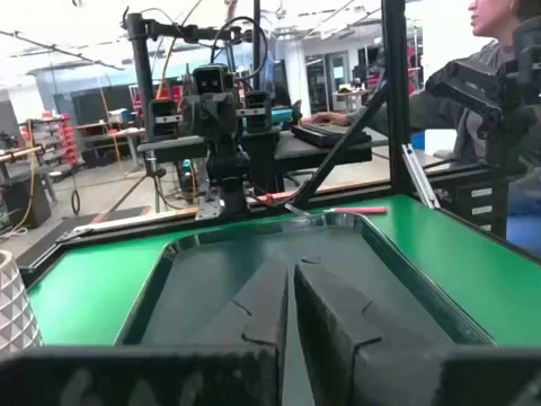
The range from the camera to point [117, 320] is 48.3cm.
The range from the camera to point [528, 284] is 43.9cm.
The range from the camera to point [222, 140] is 72.2cm.
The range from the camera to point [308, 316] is 8.5cm.
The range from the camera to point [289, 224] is 71.1cm.
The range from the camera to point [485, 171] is 85.7cm.
